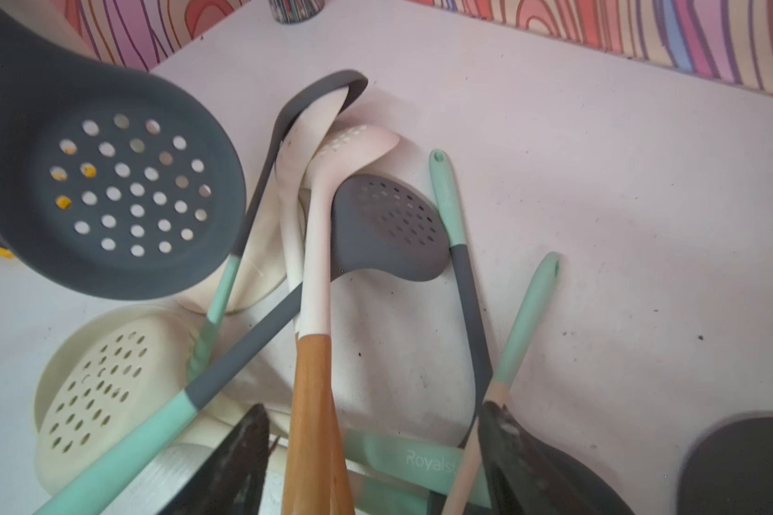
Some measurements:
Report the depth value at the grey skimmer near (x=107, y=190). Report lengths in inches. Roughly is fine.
Approx. 6 in
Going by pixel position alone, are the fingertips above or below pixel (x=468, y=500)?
Above
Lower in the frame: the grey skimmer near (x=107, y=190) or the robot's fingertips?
The robot's fingertips
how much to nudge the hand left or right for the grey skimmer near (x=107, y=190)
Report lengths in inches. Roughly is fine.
Left: 5 in
